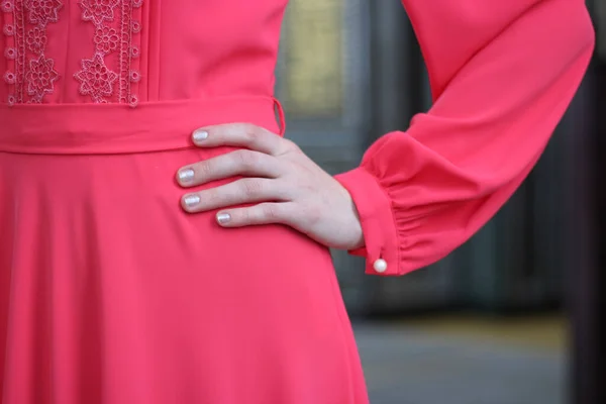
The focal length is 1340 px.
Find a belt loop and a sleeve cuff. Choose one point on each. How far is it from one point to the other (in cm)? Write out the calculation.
Belt loop: pixel (280, 116), depth ~ 117.8 cm
Sleeve cuff: pixel (374, 222), depth ~ 119.8 cm
Difference across the image ~ 12.6 cm
Depth difference = 119.8 - 117.8 = 2.0 cm
Total distance = sqrt(difference across the image**2 + depth difference**2) = sqrt(12.6**2 + 2.0**2) = 12.8 cm
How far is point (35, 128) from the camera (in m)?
1.083
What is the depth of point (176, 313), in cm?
106.2
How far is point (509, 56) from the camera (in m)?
1.215
